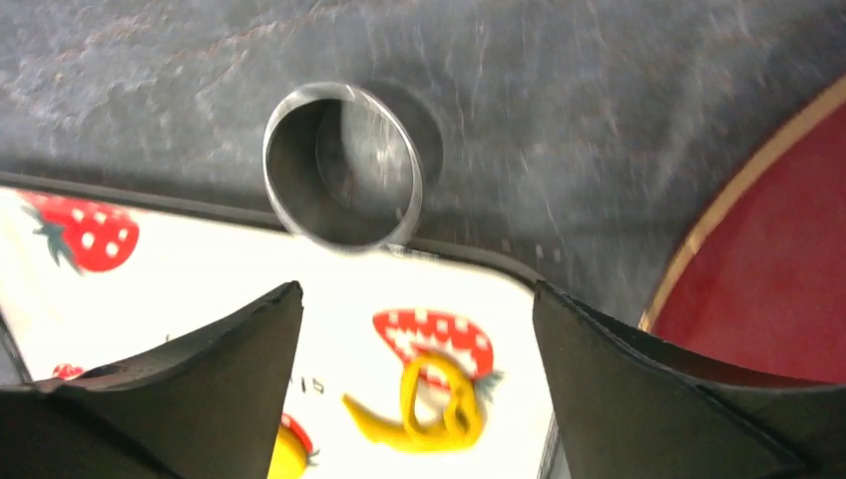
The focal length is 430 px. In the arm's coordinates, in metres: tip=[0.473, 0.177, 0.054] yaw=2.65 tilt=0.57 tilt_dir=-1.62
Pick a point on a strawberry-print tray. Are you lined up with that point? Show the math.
Strawberry-print tray: pixel (125, 276)
Where the gripper would land: (437, 258)
Gap right in the image ≈ -0.189 m
Gap up in the image ≈ -0.039 m
Image right, in the arm's axes = (cos(yaw), sin(yaw)) = (cos(2.65), sin(2.65)) = (-0.882, 0.472)
Image up, in the arm's axes = (-sin(yaw), cos(yaw)) = (-0.472, -0.882)
Move = gap right × image right + gap up × image up = -0.189 × (-0.882, 0.472) + (-0.039) × (-0.472, -0.882) = (0.185, -0.055) m
Target = tip + move = (0.473, 0.177) + (0.185, -0.055) = (0.658, 0.122) m
Length of the move = √(0.185² + (-0.055)²) = 0.193 m
Lined up (within 0.02 m)? 0.193 ≥ 0.02, so no
